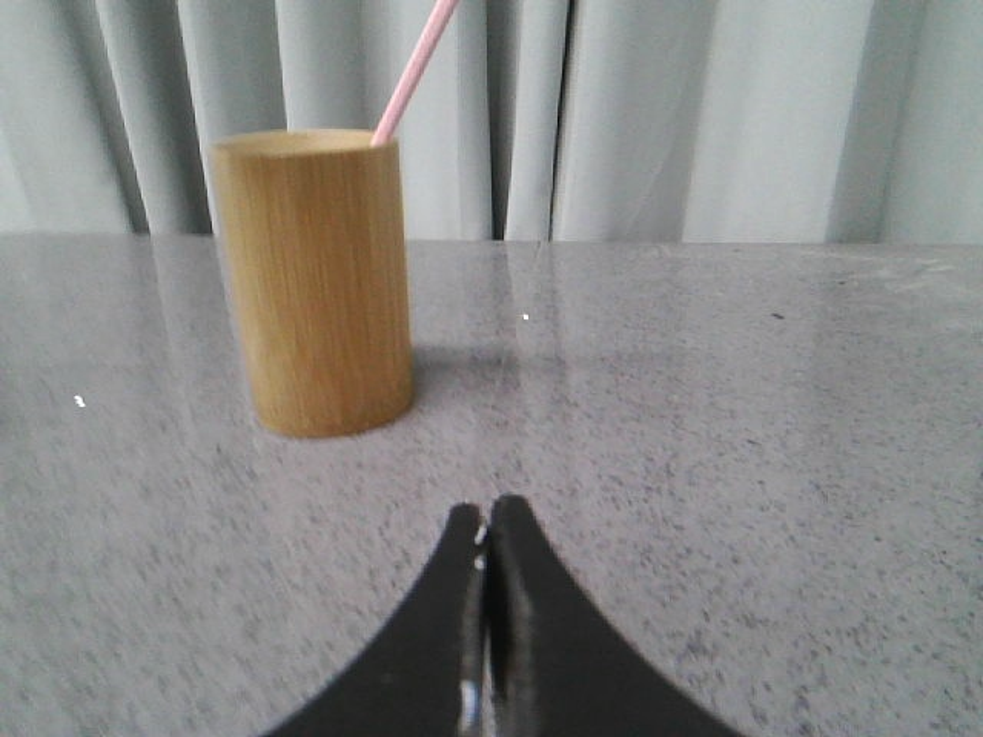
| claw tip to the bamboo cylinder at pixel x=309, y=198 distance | 226 mm |
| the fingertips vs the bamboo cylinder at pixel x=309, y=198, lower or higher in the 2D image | lower |
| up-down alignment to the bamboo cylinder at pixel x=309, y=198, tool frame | up by 21 mm |
